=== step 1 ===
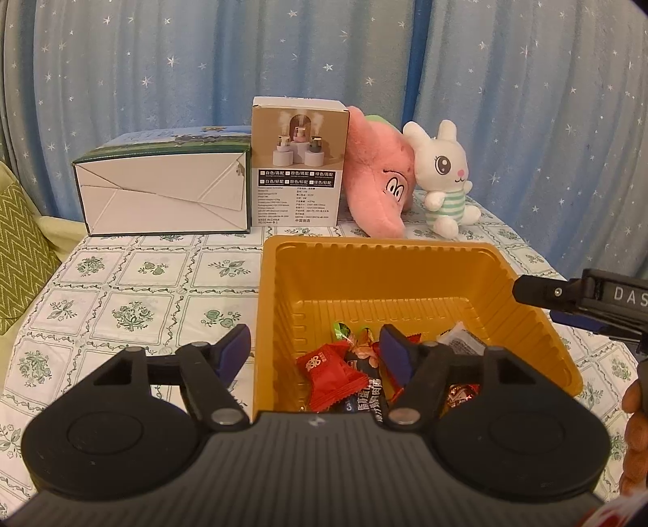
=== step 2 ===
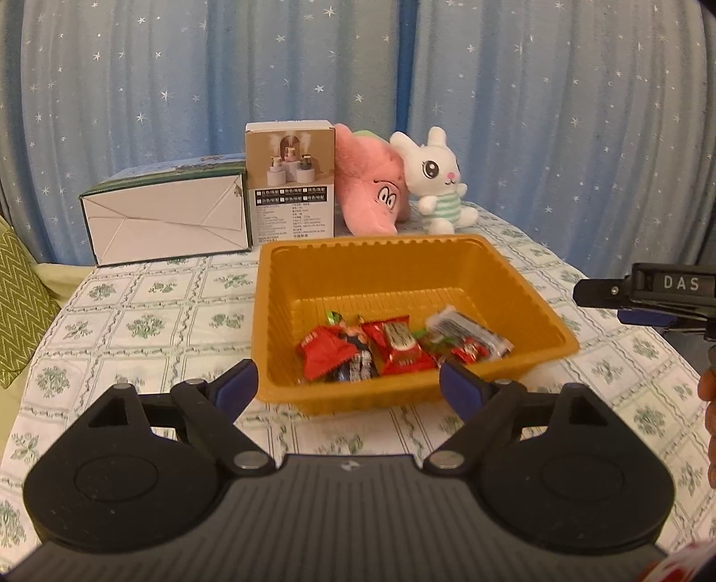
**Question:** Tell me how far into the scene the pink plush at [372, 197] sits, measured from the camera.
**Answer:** 20.5 in

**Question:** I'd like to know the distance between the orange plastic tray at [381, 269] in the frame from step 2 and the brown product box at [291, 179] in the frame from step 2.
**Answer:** 8.2 in

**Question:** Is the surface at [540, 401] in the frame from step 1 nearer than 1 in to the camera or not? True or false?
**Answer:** False

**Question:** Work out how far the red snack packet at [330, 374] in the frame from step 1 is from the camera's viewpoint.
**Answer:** 8.5 in

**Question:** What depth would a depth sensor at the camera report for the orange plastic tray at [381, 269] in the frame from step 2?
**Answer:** 15.4 in

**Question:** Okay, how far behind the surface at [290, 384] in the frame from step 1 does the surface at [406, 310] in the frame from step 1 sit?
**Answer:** 4.3 in

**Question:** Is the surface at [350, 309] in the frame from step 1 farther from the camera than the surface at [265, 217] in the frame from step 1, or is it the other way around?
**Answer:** The surface at [265, 217] in the frame from step 1

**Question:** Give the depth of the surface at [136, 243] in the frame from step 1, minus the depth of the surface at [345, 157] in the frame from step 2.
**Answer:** -4.5 in

